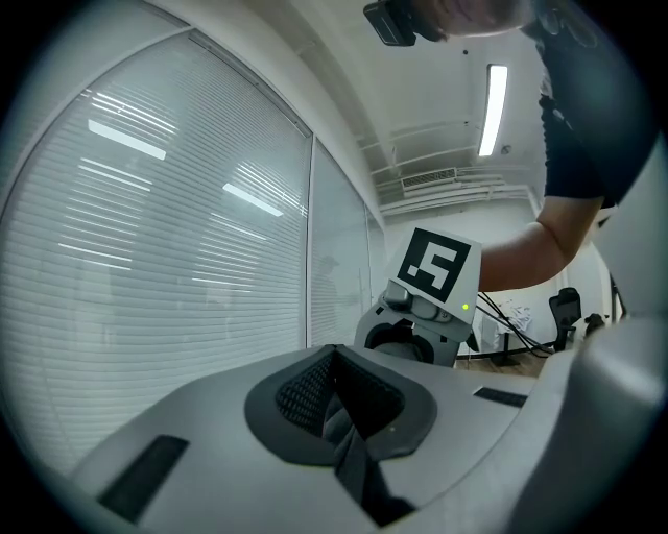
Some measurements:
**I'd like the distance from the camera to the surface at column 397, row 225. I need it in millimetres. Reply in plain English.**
The surface at column 397, row 225 sits about 2909 mm away.

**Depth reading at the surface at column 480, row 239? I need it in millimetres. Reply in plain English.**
2249 mm.

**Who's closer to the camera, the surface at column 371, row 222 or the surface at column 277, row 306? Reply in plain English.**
The surface at column 277, row 306 sits closer.

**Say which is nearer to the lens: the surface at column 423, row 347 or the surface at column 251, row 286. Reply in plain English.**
The closer one is the surface at column 423, row 347.

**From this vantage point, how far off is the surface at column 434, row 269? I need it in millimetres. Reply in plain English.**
The camera is 126 mm from the surface at column 434, row 269.

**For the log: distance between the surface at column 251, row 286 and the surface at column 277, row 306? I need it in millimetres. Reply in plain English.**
143 mm

